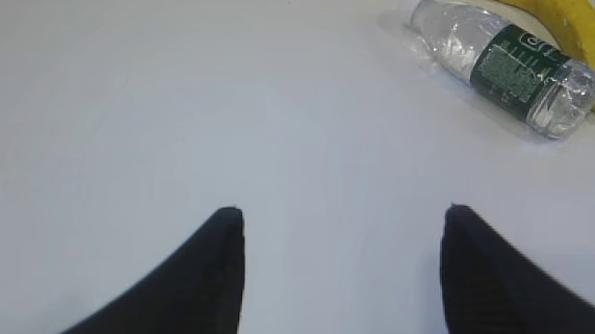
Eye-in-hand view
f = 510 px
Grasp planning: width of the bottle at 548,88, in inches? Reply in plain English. For the bottle at 548,88, the width is 2.3 in.
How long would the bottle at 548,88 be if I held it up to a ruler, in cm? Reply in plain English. The maximum extent of the bottle at 548,88 is roughly 17.6 cm.
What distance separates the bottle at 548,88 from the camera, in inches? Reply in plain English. The bottle at 548,88 lies at roughly 14.9 in from the camera.
